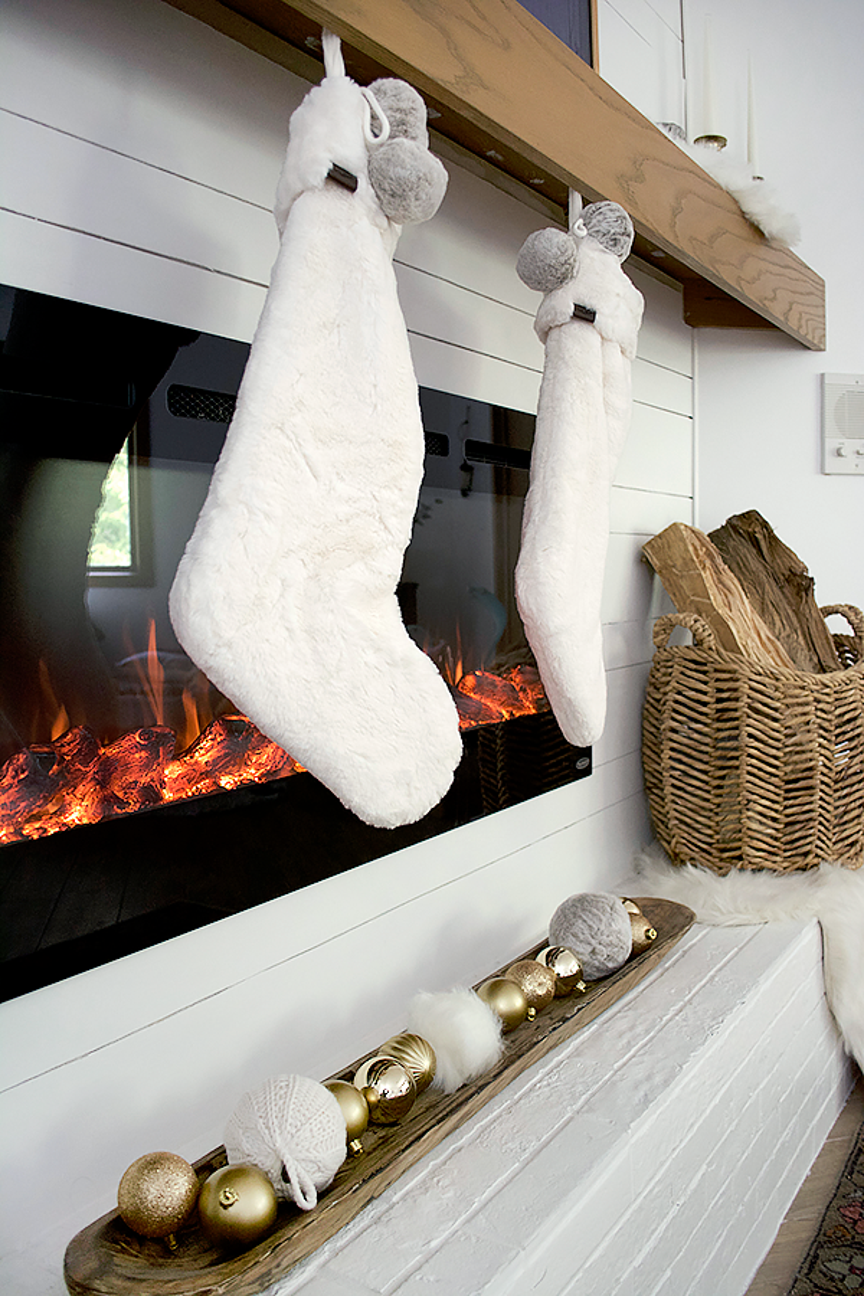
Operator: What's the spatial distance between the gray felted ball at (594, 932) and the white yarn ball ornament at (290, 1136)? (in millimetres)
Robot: About 446 millimetres apart.
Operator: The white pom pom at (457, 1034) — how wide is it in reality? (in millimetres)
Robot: The white pom pom at (457, 1034): about 77 millimetres.
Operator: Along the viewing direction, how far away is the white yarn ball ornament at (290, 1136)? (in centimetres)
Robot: Approximately 85.5 centimetres.
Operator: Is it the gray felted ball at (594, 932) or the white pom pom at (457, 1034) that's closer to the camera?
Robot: The white pom pom sits closer.
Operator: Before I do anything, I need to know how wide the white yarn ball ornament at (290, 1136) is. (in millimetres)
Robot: roughly 88 millimetres
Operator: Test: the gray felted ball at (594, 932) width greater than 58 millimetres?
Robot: yes
